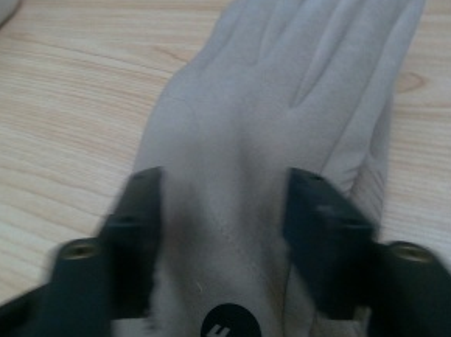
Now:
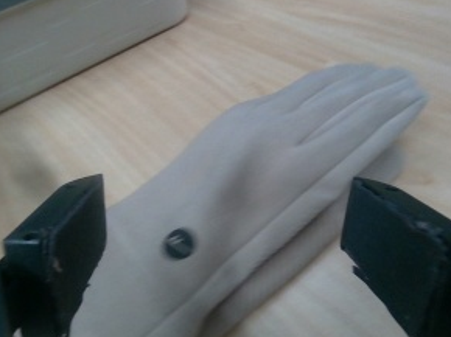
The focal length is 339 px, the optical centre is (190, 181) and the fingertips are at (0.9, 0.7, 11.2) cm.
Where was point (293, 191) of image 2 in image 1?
[313, 167]
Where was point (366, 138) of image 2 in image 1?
[375, 65]
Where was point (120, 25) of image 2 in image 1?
out of view
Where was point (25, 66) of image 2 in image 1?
out of view
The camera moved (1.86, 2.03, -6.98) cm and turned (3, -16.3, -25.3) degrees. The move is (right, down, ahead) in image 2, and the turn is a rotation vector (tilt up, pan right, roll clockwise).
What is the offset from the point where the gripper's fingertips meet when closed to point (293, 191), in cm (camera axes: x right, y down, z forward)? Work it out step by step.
Same point in image 1: (313, 167)
Lens distortion: small
With the camera's turn undone = (313, 167) rotated by (-3, 16.3, 25.3) degrees = (424, 270)
Shift in x = 424 - 293 = 131 px
Pixels from centre = 424 - 190 = 234 px
Depth = (focal length * move right - pixels from centre * move ahead) / shift = (339 * 1.86 - 234 * (-6.98)) / 131 = (630.54 - (-1633.32)) / 131 = 2263.86 / 131 = 17.3 cm
Right of the camera = (x - centre x) * depth / focal length = (293 - 190) * 17.3 / 339 = 5.3 cm
Down from the camera = (y - centre y) * depth / focal length = (191 - 181) * 17.3 / 339 = 0.5 cm
Offset = (right, down, depth) - fingertips = (5.3, 0.5, 17.3) - (0.9, 0.7, 11.2) = (4.4, -0.2, 6.1) cm
Would closing now pinch that exact spot? no
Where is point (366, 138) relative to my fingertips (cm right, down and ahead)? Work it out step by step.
Same point in image 1: (375, 65)
Lens distortion: small
With the camera's turn undone = (375, 65) rotated by (-3, 16.3, 25.3) degrees = (562, 193)
Shift in x = 562 - 366 = 196 px
Pixels from centre = 562 - 190 = 372 px
Depth = (focal length * move right - pixels from centre * move ahead) / shift = (339 * 1.86 - 372 * (-6.98)) / 196 = (630.54 - (-2596.56)) / 196 = 3227.1 / 196 = 16.5 cm
Right of the camera = (x - centre x) * depth / focal length = (366 - 190) * 16.5 / 339 = 8.6 cm
Down from the camera = (y - centre y) * depth / focal length = (138 - 181) * 16.5 / 339 = -2.1 cm
Offset = (right, down, depth) - fingertips = (8.6, -2.1, 16.5) - (0.9, 0.7, 11.2) = (7.7, -2.8, 5.3) cm
Would closing now pinch that exact spot? no
